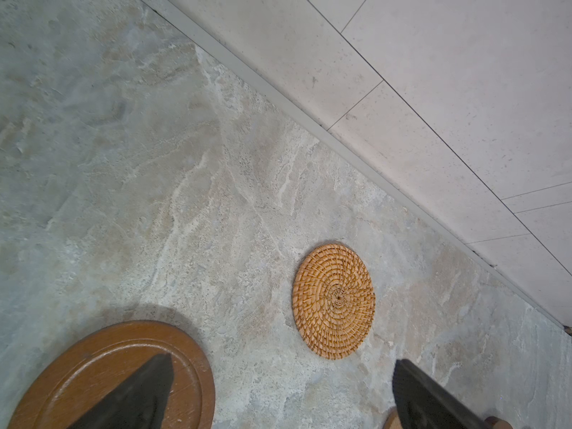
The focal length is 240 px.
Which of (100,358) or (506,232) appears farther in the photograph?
(506,232)

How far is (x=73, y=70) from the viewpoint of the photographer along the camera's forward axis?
0.18 meters

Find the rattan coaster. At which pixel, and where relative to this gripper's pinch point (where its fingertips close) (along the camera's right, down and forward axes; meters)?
[334,300], offset (0.052, 0.028, 0.154)

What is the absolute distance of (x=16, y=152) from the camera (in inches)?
6.10

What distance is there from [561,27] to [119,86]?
0.33 metres

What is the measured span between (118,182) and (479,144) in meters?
0.36

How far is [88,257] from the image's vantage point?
0.16m

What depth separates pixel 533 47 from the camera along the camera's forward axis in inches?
7.73

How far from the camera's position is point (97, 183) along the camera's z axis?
17.3 centimetres

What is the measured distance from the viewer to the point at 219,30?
26.1 centimetres

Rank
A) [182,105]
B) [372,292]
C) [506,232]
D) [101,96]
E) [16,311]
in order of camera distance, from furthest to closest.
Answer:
[506,232], [372,292], [182,105], [101,96], [16,311]

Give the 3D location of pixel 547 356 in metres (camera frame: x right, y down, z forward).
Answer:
(0.532, 0.268, 0.477)

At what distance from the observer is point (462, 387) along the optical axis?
1.059ft

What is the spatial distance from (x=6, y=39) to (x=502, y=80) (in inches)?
15.06

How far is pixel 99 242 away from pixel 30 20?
6.11 inches

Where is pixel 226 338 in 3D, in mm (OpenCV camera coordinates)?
(-49, 95, 191)

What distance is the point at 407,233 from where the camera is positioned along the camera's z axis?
331 mm

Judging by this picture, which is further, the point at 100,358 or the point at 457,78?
the point at 457,78
